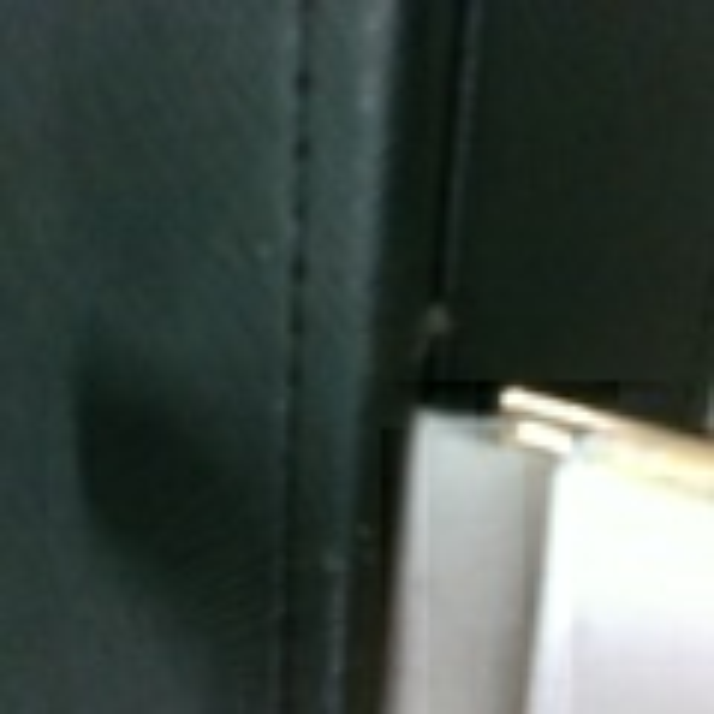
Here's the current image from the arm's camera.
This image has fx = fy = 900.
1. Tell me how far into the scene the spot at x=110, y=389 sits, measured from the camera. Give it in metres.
0.070 m
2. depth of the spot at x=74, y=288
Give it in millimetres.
71 mm
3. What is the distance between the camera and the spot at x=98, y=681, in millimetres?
85 mm
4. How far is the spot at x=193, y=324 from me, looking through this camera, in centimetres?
6.0 cm
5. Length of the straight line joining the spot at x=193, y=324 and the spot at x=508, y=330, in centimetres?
2.1 cm
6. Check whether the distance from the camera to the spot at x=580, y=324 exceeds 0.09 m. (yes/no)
No
